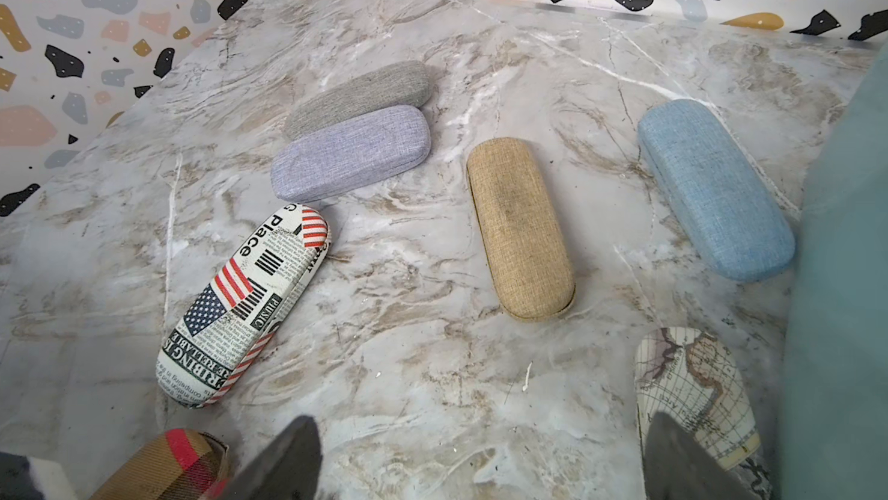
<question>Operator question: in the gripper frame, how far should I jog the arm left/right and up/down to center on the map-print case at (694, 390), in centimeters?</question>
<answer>11.9 centimeters to the right, then 10.1 centimeters down</answer>
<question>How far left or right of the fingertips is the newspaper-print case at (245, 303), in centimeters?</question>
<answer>18.9 centimeters to the left</answer>
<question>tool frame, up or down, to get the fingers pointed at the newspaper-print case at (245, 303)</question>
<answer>down</answer>
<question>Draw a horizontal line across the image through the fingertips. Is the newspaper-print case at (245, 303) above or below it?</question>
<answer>above</answer>
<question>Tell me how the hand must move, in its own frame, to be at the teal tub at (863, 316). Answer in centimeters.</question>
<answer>15.8 centimeters to the right, then 2.5 centimeters down, then 7.0 centimeters forward</answer>
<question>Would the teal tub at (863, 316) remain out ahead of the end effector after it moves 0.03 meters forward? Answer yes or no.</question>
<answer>yes</answer>
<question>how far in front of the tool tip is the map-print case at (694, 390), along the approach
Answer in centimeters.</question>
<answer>roughly 10.0 centimeters</answer>
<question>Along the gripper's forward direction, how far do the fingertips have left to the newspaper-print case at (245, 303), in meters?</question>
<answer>roughly 0.189 meters</answer>
